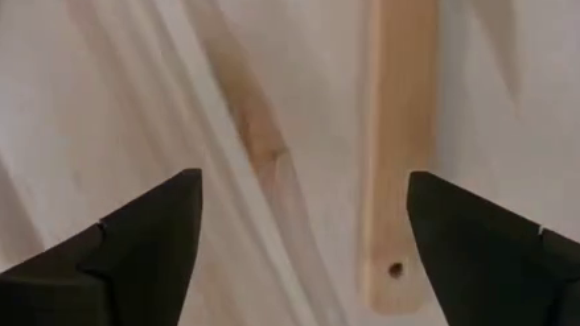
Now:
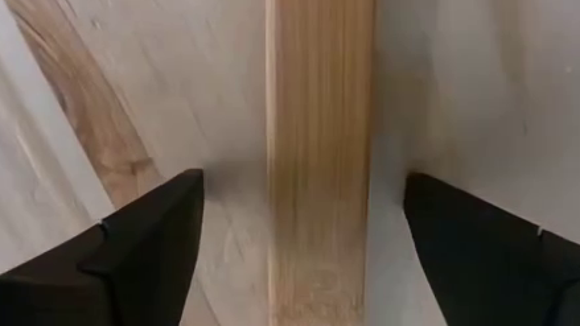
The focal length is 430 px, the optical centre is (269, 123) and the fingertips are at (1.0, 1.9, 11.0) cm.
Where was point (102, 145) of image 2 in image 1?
[254, 139]
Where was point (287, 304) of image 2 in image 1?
[379, 243]
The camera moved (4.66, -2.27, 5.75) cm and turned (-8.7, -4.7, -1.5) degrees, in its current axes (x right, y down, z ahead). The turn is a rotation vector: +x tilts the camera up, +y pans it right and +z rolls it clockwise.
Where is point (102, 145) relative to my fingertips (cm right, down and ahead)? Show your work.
In image 1: (254, 139)
Lens distortion: small
Corrected for the turn = (254, 139) rotated by (8.7, 4.7, 1.5) degrees = (290, 74)
Shift in x = 290 - 102 = 188 px
Pixels from centre = 290 - 269 = 21 px
Depth = (focal length × move right - pixels from centre × move ahead) / shift = (430 × 4.66 - 21 × 5.75) / 188 = (2003.8 - 120.75) / 188 = 1883.05 / 188 = 10.0 cm
Right of the camera = (x - centre x) × depth / focal length = (102 - 269) × 10.0 / 430 = -3.9 cm
Down from the camera = (y - centre y) × depth / focal length = (145 - 123) × 10.0 / 430 = 0.5 cm
From the fingertips = (right, down, depth) - fingertips = (-3.9, 0.5, 10.0) - (1.0, 1.9, 11.0) = (-4.9, -1.4, -1.0) cm
Is that point where the fingertips would close? maybe
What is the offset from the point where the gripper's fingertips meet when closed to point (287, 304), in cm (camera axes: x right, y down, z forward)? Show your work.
In image 1: (379, 243)
Lens distortion: small
Corrected for the turn = (379, 243) rotated by (8.7, 4.7, 1.5) degrees = (411, 180)
Shift in x = 411 - 287 = 124 px
Pixels from centre = 411 - 269 = 142 px
Depth = (focal length × move right - pixels from centre × move ahead) / shift = (430 × 4.66 - 142 × 5.75) / 124 = (2003.8 - 816.5) / 124 = 1187.3 / 124 = 9.6 cm
Right of the camera = (x - centre x) × depth / focal length = (287 - 269) × 9.6 / 430 = 0.4 cm
Down from the camera = (y - centre y) × depth / focal length = (304 - 123) × 9.6 / 430 = 4.0 cm
From the fingertips = (right, down, depth) - fingertips = (0.4, 4.0, 9.6) - (1.0, 1.9, 11.0) = (-0.6, 2.1, -1.4) cm
Is that point where the fingertips would close? maybe
